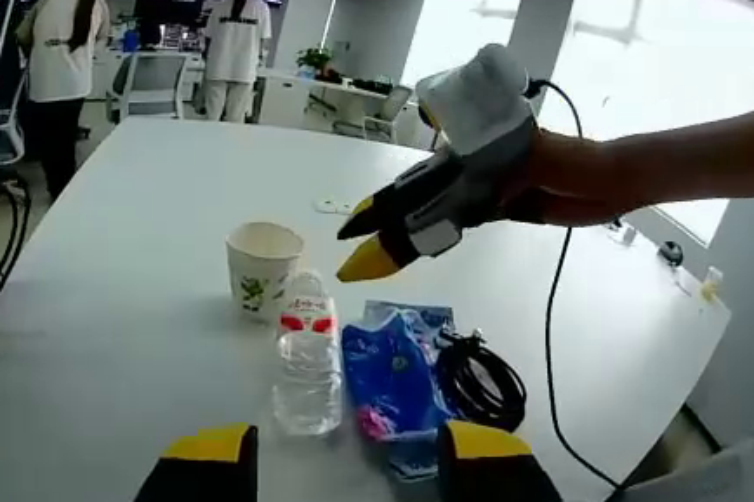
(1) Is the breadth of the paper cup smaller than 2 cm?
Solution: no
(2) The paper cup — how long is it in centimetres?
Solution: 8.9 cm
